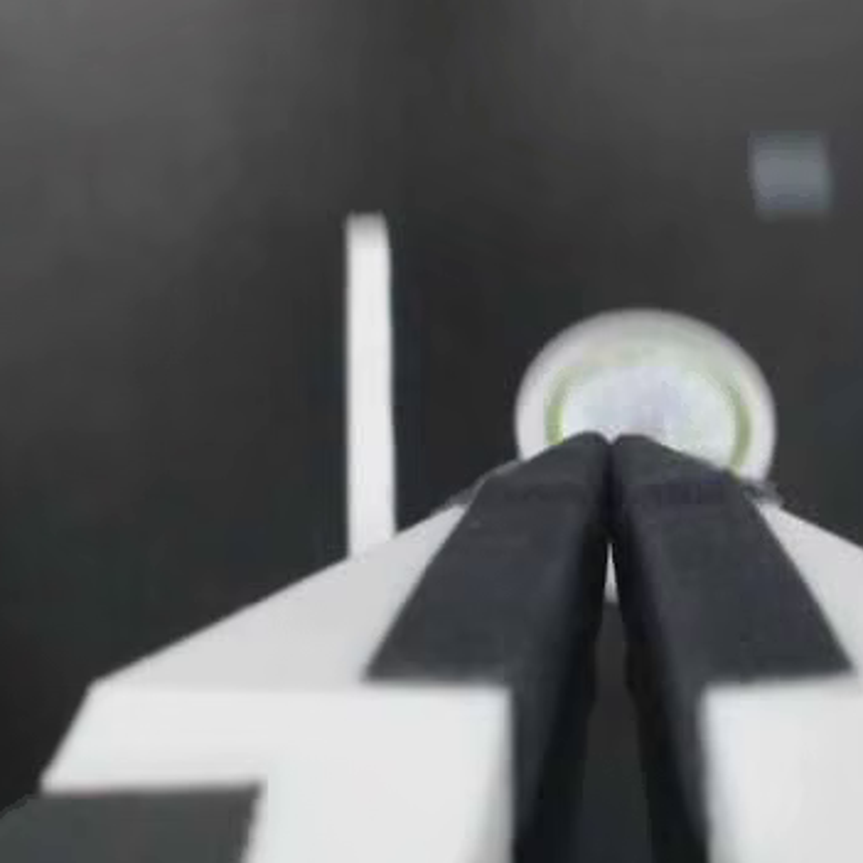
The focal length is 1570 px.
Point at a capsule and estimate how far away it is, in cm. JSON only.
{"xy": [645, 392], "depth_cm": 35.0}
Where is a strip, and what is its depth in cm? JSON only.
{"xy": [367, 382], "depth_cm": 35.2}
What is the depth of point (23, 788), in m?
0.300
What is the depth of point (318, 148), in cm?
39.2
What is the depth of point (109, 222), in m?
0.377
